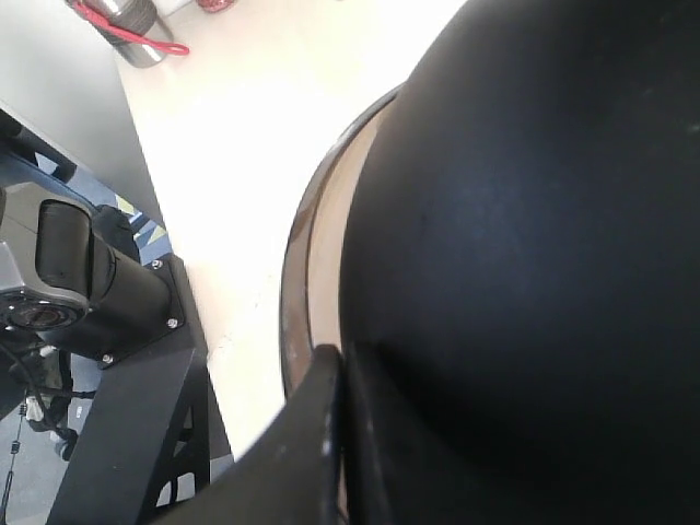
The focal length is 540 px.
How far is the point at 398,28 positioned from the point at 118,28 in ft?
1.053

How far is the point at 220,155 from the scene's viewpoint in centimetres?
59.3

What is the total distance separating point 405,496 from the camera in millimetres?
64

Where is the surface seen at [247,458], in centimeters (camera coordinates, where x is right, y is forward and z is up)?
(-1.4, 7.4, -2.9)

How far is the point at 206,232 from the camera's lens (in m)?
0.555

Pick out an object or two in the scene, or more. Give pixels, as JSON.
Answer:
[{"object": "helmet shell", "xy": [525, 241]}, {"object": "black arm mount", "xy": [78, 286]}]

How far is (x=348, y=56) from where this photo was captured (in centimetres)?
59.8

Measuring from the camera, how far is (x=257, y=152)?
0.579m

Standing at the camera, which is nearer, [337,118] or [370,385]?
[370,385]

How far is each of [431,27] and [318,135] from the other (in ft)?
0.551

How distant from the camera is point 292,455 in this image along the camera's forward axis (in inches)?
2.94

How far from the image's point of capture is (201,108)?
24.93 inches

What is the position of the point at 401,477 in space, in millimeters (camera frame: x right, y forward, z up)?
(7, 69, -30)

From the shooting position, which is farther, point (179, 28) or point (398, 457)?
point (179, 28)

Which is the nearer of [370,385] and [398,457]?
[398,457]

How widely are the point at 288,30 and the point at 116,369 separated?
42.4cm

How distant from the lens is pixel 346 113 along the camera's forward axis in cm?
56.4

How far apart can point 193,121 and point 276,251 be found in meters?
0.215
